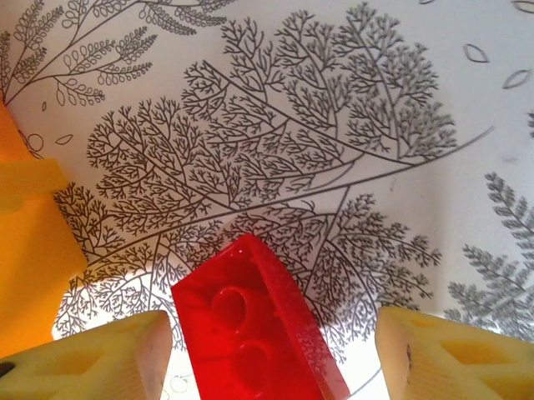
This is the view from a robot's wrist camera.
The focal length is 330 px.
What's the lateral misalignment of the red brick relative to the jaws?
0.6cm to the left

